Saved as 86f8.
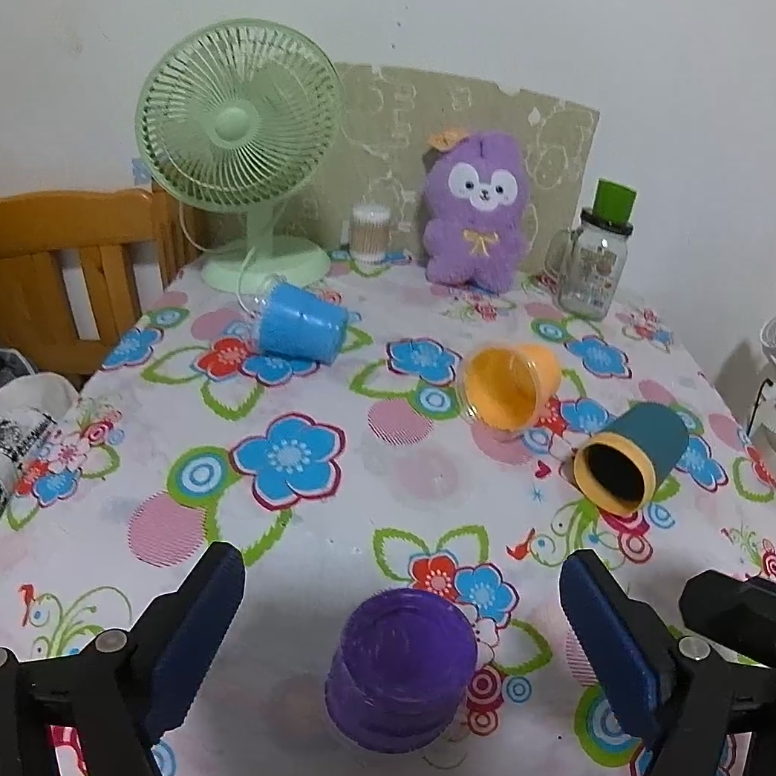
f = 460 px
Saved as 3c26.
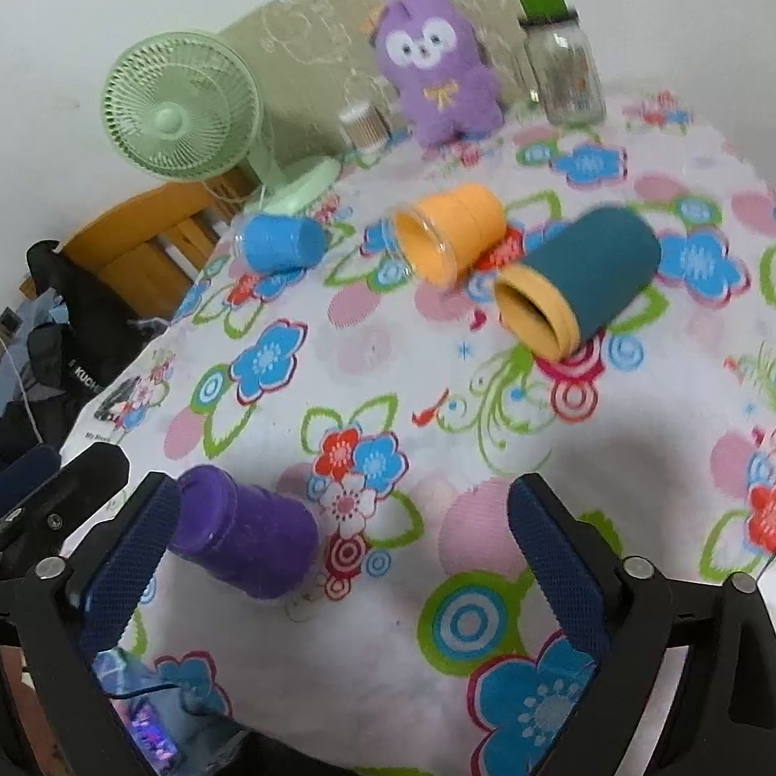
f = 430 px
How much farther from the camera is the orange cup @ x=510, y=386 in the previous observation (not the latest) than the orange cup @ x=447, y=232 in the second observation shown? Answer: 3.7 inches
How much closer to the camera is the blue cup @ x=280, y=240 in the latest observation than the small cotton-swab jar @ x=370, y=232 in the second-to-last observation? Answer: 6.7 inches
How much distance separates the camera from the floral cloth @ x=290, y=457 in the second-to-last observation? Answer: 13.0 inches
